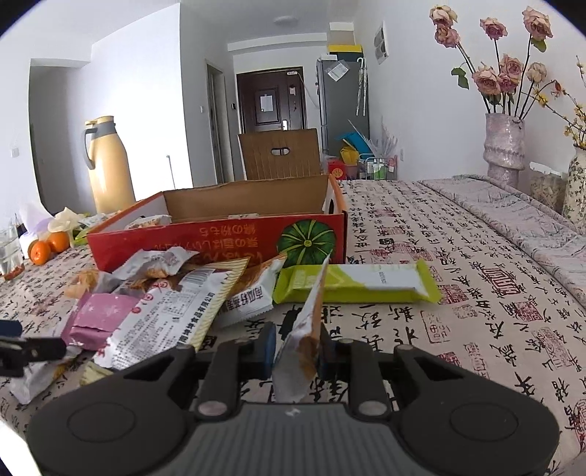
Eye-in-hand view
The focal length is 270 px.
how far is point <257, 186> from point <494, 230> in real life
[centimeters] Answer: Somewhere around 43 centimeters.
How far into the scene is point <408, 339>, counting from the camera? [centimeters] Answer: Point <408, 339> sits about 19 centimeters away.
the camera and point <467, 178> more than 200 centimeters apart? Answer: No.
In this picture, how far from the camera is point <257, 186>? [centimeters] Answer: Looks like 46 centimeters.
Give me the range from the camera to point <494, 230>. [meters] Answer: Depth: 0.38 meters.
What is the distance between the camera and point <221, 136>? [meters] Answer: 3.72 meters or so.
